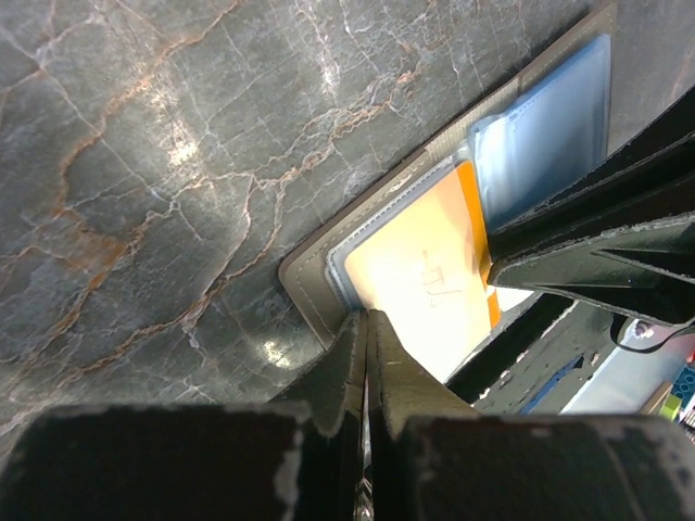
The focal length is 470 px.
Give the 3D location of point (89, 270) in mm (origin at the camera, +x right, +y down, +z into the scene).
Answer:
(-52, 2, 97)

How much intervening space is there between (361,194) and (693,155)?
10.9 cm

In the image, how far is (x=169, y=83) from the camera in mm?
92

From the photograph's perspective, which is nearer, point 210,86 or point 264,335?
point 210,86

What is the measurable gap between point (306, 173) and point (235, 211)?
2.1 centimetres

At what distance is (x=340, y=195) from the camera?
130 millimetres

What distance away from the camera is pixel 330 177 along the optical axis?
125 mm

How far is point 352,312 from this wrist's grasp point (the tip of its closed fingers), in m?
0.009

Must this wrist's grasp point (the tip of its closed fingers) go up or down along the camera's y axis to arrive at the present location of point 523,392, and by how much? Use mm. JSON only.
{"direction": "down", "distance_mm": 64}

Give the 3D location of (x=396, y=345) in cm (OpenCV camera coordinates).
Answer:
(1.2, 2.0, 11.0)

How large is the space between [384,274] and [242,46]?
0.077 metres

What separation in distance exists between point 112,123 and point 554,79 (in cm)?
14.6

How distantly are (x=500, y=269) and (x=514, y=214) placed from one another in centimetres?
2.8

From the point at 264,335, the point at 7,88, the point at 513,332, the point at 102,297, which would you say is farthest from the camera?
the point at 513,332

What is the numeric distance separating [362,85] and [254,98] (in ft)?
0.100

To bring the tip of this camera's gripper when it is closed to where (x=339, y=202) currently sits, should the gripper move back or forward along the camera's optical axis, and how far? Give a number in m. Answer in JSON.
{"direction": "back", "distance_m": 0.018}

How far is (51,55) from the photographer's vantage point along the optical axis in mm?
79

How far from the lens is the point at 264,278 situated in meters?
0.125

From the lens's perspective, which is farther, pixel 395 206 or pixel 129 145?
pixel 395 206

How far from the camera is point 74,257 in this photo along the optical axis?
94 millimetres

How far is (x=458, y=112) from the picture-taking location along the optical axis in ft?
0.481

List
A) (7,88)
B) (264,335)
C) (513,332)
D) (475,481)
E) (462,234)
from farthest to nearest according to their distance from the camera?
1. (513,332)
2. (462,234)
3. (264,335)
4. (7,88)
5. (475,481)

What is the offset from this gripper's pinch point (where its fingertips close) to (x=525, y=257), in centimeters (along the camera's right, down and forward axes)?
(5.6, -2.0, 1.2)

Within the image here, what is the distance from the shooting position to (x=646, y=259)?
15.7 centimetres

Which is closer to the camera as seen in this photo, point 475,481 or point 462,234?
point 475,481

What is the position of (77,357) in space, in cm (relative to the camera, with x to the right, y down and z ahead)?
(-5.7, 2.1, 10.2)

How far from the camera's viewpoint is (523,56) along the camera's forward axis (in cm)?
15.6
